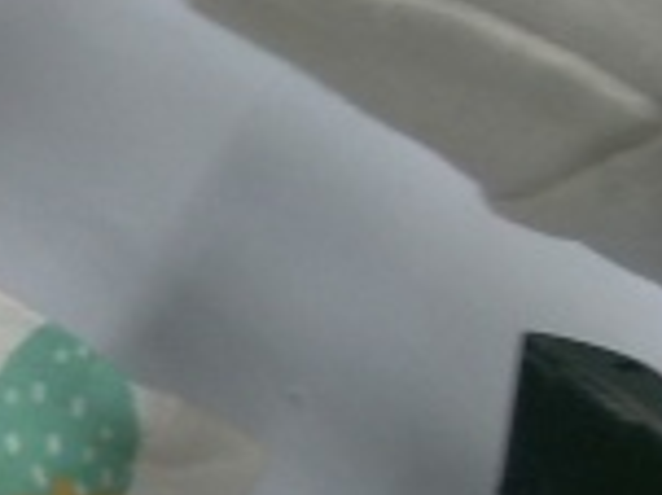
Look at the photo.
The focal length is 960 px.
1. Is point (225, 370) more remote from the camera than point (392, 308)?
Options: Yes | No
No
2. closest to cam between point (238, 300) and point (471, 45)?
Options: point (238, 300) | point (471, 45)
point (471, 45)
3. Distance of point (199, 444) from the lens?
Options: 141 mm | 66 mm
141 mm
